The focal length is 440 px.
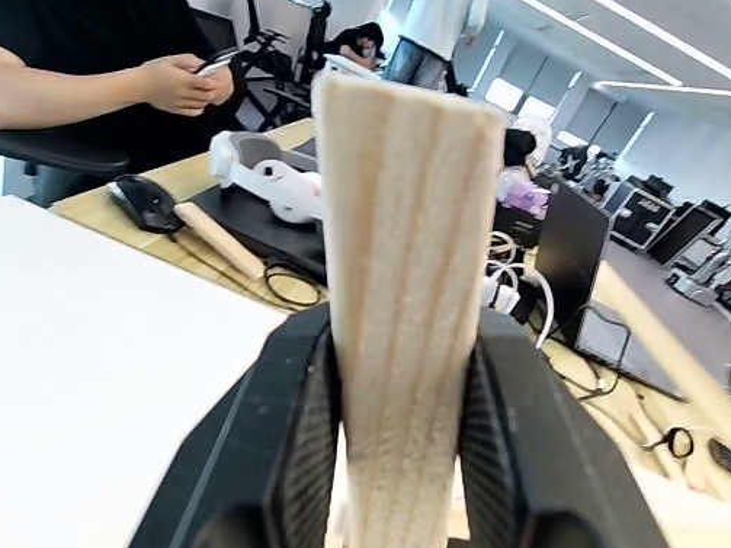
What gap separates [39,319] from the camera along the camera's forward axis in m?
0.36

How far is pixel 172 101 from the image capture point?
0.85m

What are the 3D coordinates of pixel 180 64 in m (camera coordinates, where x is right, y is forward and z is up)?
(-0.328, 0.846, 0.373)

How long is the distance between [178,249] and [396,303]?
508mm

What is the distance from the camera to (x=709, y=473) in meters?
0.58

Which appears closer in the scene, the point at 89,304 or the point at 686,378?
the point at 89,304

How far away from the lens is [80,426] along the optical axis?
0.30 metres

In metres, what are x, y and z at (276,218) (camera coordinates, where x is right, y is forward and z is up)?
(-0.127, 0.655, 0.079)

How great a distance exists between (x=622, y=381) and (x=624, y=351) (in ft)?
0.42

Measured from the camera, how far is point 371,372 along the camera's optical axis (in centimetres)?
7.6

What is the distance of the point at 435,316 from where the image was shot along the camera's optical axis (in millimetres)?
71

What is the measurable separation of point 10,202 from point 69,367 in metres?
0.23

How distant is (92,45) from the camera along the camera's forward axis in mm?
868

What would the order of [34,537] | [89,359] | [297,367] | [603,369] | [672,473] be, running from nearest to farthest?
[297,367] < [34,537] < [89,359] < [672,473] < [603,369]

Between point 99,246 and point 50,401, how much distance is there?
0.657ft

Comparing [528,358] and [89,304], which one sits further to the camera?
[89,304]

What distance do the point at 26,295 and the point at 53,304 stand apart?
0.02 metres

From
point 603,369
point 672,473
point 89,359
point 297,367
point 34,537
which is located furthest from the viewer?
point 603,369

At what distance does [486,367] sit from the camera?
69mm

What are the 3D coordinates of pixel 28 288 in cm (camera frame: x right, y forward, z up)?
(-27.3, 38.2, -1.3)

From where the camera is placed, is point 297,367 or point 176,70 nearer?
point 297,367

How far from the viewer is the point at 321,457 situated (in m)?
0.07
